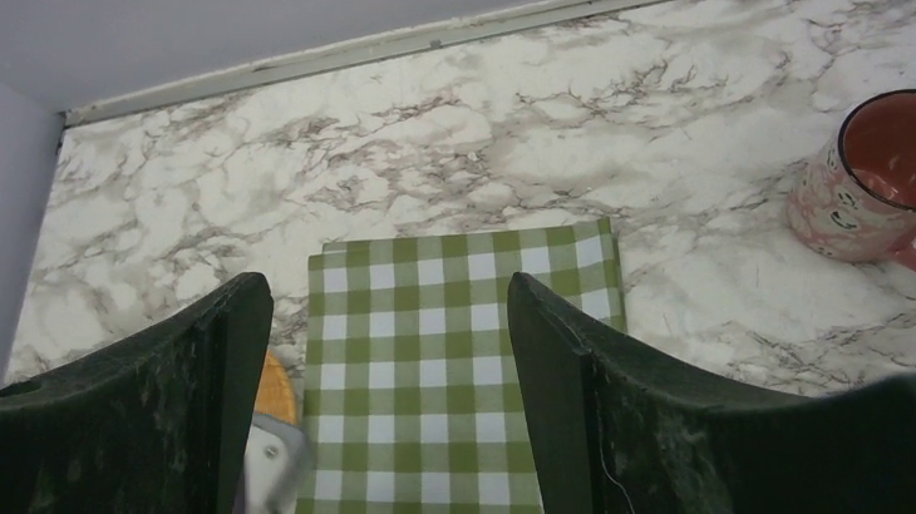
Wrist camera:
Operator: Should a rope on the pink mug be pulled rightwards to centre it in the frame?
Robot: No.
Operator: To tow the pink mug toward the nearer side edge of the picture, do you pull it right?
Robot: Yes.
